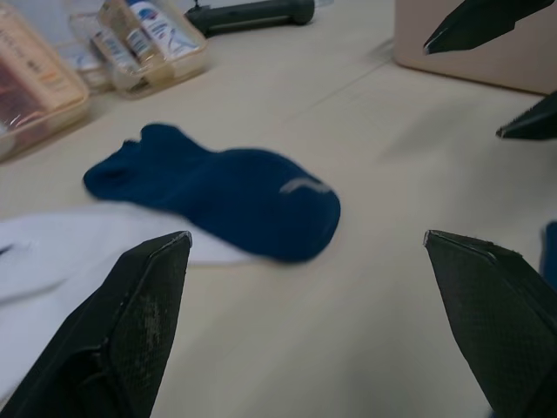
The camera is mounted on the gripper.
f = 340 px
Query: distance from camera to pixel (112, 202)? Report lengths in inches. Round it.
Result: That's 10in.
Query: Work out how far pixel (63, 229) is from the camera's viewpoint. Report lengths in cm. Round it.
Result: About 21cm from the camera.
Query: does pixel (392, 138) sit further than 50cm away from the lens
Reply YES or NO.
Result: NO
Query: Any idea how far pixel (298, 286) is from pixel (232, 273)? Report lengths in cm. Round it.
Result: Estimated: 4cm.
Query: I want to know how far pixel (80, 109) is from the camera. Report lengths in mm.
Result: Close to 339mm.
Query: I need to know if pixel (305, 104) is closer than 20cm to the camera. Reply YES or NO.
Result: NO
